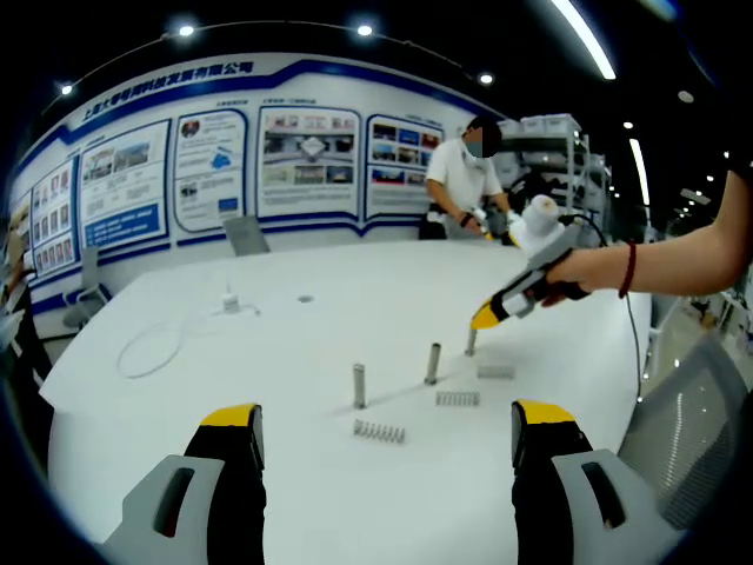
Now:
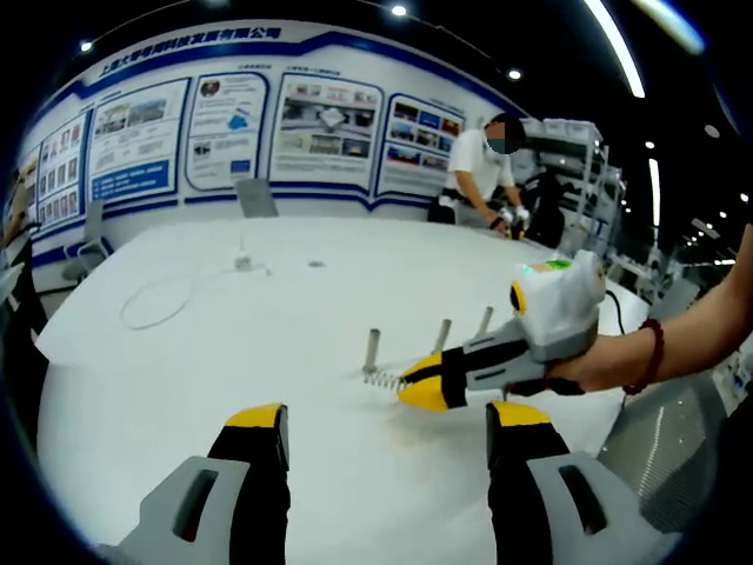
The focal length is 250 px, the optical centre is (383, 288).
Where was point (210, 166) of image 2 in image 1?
[198, 207]
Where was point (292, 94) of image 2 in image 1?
[271, 128]
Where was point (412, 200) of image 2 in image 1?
[401, 220]
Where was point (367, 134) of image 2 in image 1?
[349, 159]
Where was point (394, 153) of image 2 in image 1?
[378, 175]
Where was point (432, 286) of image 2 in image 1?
[422, 308]
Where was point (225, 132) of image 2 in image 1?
[209, 172]
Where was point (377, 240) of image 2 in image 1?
[365, 267]
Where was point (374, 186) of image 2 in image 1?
[363, 211]
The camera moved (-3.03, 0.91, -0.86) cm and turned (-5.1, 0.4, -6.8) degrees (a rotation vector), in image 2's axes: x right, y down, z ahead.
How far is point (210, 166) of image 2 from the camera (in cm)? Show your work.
In image 1: (198, 207)
Lens distortion: too large to triangulate
Depth by eye ≈ 150.7 cm
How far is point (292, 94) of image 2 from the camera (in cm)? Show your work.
In image 1: (271, 128)
Lens distortion: too large to triangulate
Depth by eye ≈ 151.9 cm
